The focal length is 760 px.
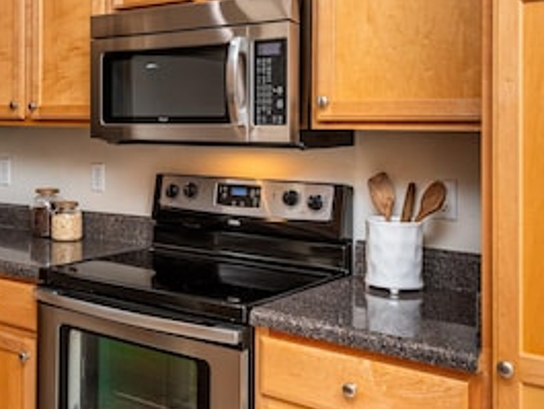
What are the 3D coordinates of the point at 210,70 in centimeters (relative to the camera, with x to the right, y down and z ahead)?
(-18, -39, 222)

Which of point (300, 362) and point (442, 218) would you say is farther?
point (442, 218)

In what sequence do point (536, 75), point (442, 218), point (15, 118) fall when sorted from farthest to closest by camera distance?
point (15, 118) > point (442, 218) > point (536, 75)

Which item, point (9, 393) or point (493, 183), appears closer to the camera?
point (493, 183)

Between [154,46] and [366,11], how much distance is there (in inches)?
25.5

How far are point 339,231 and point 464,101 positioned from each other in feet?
2.04

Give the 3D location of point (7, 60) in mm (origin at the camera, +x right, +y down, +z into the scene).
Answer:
(-990, -538, 2715)

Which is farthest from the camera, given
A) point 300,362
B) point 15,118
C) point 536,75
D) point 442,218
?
point 15,118

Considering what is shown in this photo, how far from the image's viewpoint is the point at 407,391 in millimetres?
1753

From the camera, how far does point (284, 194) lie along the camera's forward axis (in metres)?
2.48

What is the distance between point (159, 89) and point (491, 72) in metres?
1.06

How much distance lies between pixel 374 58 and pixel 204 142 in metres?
0.54

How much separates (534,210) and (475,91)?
430 millimetres

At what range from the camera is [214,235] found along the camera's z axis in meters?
2.60

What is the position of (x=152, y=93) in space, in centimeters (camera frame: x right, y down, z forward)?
(-37, -34, 233)

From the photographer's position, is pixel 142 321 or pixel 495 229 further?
pixel 142 321

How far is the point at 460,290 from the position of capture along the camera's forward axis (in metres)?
2.24

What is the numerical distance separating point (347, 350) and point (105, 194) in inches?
56.7

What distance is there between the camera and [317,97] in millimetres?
2114

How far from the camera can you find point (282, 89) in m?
2.10

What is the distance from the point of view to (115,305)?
210 cm

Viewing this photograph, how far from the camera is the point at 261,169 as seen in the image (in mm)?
2570

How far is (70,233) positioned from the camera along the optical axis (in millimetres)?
2835
